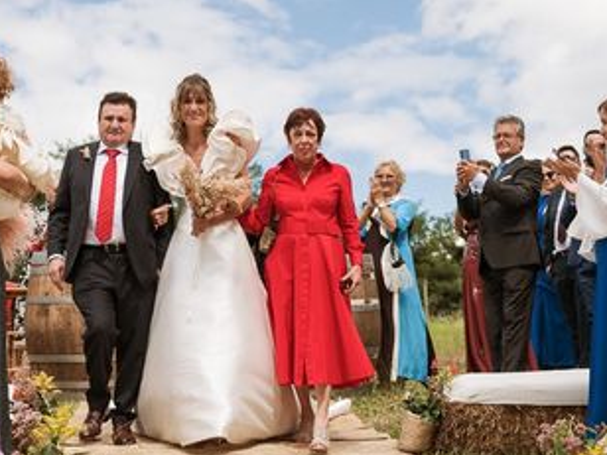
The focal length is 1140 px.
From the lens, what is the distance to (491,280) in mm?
8074

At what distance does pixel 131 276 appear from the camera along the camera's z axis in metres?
6.56

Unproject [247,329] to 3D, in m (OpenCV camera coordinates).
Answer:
(-0.32, 0.59, 6.49)

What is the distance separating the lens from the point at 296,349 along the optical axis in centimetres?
633

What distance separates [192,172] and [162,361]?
43.2 inches

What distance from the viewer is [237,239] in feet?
21.8

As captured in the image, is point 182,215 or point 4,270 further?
point 182,215

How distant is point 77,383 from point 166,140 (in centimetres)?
275

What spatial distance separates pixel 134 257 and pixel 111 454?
3.73ft

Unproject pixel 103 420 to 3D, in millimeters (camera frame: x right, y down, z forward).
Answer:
(-1184, 1141, 6644)

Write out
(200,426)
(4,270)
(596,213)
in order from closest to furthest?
(4,270)
(596,213)
(200,426)

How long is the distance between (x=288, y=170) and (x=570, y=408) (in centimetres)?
209

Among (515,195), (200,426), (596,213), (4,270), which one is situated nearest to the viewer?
(4,270)

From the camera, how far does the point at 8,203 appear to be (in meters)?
4.08

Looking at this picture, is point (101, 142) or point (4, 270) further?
point (101, 142)

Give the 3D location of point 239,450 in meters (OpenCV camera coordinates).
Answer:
(-0.36, 1.24, 6.27)

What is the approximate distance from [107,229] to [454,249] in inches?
824

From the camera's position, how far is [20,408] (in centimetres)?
444

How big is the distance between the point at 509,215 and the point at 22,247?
424 centimetres

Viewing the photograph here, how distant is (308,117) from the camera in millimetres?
6478

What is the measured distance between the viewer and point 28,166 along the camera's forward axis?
13.5 ft

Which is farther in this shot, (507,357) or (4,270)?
(507,357)

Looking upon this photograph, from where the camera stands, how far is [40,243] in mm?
8829
